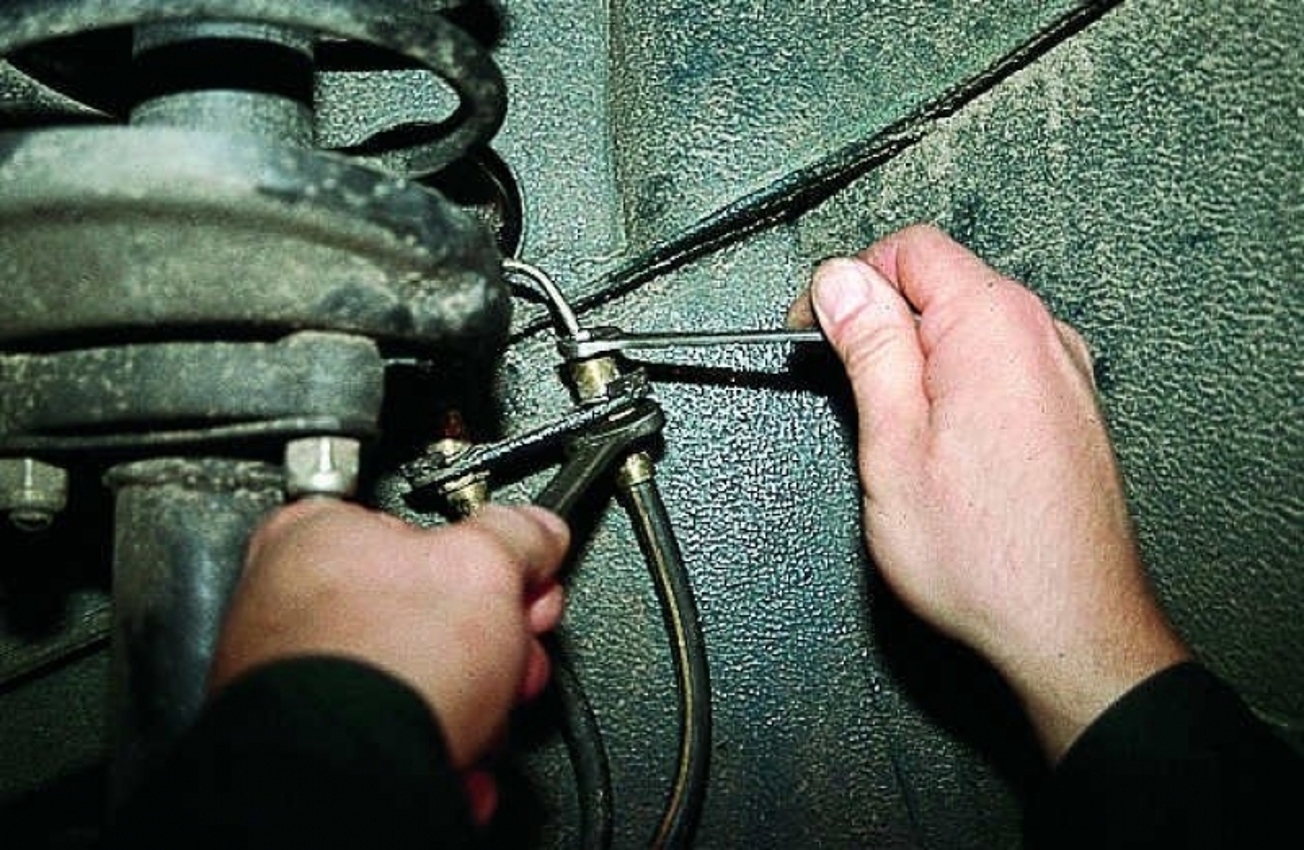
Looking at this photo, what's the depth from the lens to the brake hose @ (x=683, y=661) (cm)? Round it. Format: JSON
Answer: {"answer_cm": 58}
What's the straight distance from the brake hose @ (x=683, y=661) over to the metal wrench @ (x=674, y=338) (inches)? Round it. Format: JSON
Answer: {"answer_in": 4}
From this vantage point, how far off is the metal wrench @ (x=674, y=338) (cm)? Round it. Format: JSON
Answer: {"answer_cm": 57}
